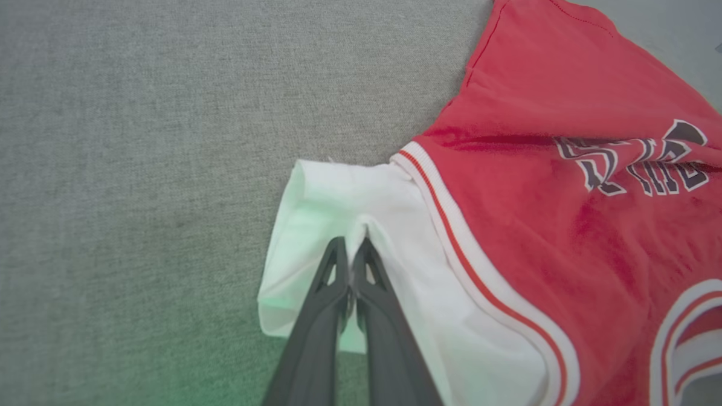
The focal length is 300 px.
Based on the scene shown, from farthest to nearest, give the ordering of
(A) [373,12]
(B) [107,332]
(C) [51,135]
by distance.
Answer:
(A) [373,12]
(C) [51,135]
(B) [107,332]

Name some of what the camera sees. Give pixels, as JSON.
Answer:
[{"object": "white sleeve", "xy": [333, 198]}]

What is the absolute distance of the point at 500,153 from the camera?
0.532 ft

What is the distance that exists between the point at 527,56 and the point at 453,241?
17.1 cm

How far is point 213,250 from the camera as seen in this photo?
11.4cm

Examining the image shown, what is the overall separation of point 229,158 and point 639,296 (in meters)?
0.207

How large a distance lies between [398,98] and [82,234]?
0.519 ft

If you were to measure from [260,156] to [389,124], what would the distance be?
2.71 inches

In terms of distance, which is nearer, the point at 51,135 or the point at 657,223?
the point at 51,135

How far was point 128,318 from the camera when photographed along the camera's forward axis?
0.098 meters

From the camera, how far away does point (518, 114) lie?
0.544 feet

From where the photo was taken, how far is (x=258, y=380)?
3.92 inches

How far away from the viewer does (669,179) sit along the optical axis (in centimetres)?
18.8

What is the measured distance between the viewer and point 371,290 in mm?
77

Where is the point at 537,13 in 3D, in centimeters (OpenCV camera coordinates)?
(15.0, -16.2, 25.5)

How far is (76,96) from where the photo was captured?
131 mm

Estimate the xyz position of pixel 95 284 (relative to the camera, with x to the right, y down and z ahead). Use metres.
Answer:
(-0.095, 0.029, 0.100)
